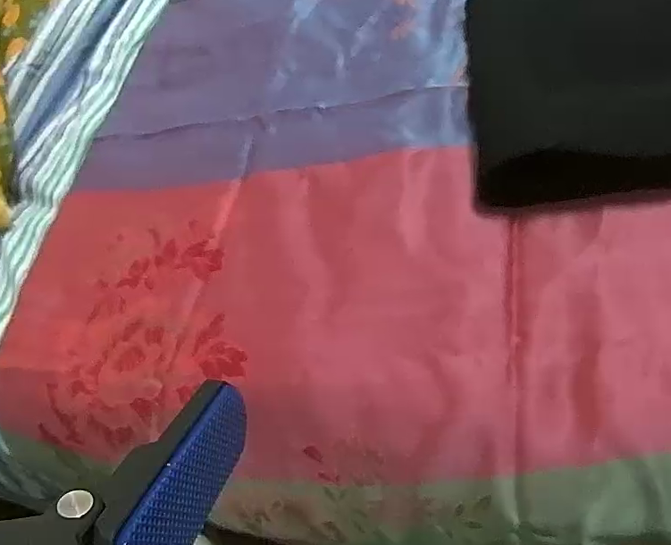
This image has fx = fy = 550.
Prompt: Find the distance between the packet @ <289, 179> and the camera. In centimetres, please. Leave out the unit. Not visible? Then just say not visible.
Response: not visible

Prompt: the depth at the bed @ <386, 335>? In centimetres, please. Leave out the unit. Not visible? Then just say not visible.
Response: 32.0

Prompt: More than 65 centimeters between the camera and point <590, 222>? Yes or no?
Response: no

